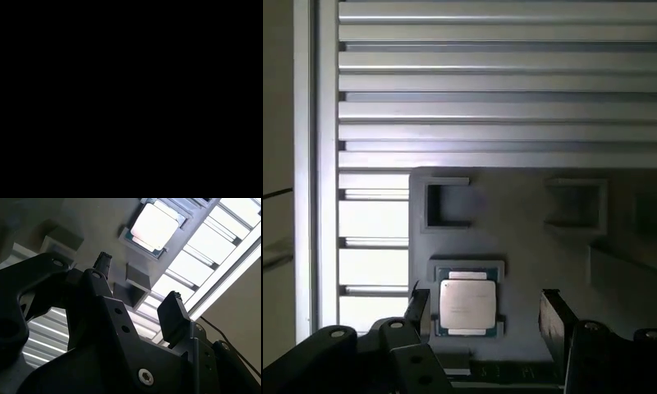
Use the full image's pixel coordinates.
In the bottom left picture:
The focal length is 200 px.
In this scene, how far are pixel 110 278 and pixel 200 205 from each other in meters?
0.14

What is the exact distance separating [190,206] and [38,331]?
0.29 m

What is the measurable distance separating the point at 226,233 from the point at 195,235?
0.04 m

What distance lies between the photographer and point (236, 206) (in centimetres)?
21.9

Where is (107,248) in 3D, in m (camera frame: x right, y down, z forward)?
(-0.027, -0.057, 0.239)

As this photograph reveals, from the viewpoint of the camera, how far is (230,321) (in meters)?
1.34

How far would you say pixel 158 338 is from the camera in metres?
0.33

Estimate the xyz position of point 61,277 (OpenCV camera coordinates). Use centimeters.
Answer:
(-3.4, -0.9, 9.7)

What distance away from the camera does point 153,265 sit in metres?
0.25

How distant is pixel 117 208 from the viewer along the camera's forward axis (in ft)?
0.70

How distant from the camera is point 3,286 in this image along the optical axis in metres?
0.07

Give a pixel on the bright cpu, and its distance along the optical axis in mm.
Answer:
(154, 225), 209 mm

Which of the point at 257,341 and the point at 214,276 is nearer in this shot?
the point at 214,276

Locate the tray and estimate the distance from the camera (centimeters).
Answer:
(97,199), 20.8 centimeters

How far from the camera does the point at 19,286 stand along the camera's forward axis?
7.6 centimetres

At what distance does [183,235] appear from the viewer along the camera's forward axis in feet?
0.75

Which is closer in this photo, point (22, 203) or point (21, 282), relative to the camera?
point (21, 282)

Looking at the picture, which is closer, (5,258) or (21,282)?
(21,282)

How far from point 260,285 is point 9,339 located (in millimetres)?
1391
